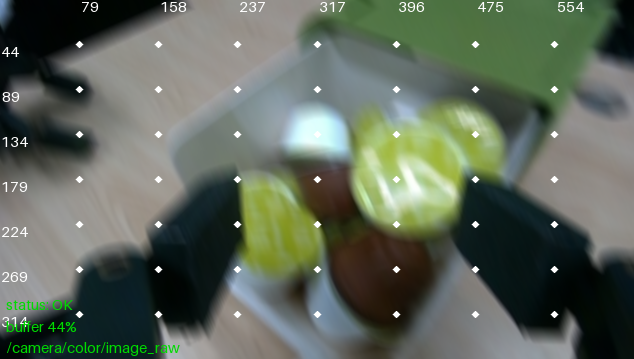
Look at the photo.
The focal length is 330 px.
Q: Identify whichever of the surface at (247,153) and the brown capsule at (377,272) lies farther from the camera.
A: the surface at (247,153)
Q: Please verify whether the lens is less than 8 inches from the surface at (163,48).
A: no
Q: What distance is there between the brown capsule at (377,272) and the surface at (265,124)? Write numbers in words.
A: four inches
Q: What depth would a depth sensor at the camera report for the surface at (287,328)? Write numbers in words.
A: six inches
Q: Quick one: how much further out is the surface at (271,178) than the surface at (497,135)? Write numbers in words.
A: two inches
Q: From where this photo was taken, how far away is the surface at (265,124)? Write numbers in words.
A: eight inches
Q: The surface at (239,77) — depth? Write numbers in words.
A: fifteen inches
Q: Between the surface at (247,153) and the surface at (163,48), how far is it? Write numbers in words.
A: twelve inches
